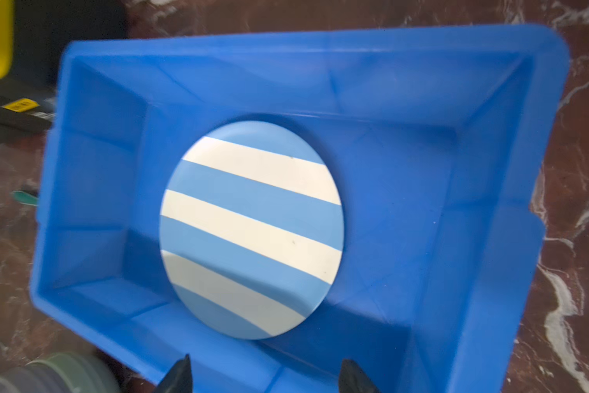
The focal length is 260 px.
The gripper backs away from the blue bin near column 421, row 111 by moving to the left.
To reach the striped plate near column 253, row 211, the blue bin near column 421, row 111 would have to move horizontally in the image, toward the left.
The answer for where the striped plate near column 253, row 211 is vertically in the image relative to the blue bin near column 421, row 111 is down.
